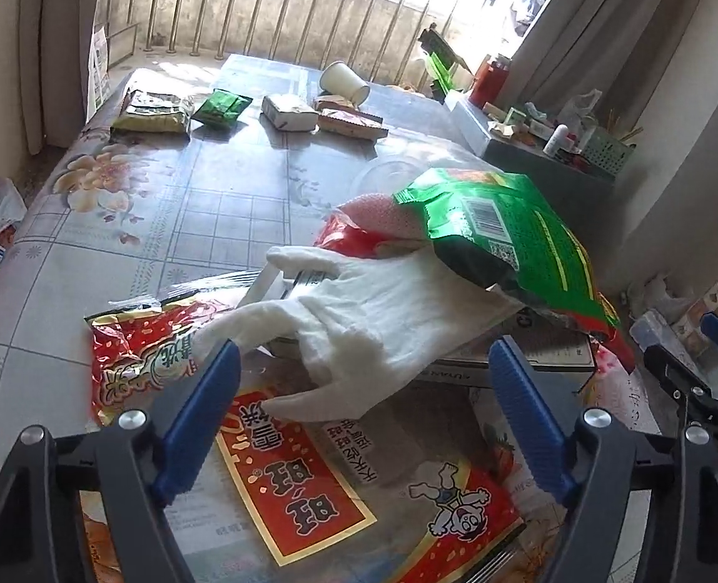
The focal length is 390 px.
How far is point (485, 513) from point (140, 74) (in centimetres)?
69.5

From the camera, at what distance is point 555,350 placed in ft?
0.630

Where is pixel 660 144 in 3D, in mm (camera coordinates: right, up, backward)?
(1043, 470, -948)

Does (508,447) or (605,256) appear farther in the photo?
(605,256)

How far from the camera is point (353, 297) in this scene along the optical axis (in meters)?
0.219

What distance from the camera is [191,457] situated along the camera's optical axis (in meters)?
0.077

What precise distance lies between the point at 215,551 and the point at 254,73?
0.756m

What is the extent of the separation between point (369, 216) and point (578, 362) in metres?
0.170

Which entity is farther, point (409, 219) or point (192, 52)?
point (192, 52)

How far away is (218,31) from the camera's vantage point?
1603 millimetres

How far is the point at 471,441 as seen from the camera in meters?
0.211

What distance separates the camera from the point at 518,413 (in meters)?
0.093

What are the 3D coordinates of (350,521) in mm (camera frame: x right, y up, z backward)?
(-5, -113, -164)

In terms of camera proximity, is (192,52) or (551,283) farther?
(192,52)

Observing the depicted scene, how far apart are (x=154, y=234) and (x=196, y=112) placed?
19.8 cm

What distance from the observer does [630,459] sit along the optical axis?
5.9cm

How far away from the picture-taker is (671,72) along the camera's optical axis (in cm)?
84.5

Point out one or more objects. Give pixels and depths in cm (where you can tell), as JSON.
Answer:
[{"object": "flat box", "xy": [534, 356]}, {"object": "tipped paper cup", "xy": [343, 84], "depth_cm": 64.5}, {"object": "flowered table", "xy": [214, 222], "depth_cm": 30.3}, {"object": "green snack bag", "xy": [515, 234], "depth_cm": 20.2}, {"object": "white glove", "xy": [382, 320], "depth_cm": 20.1}]
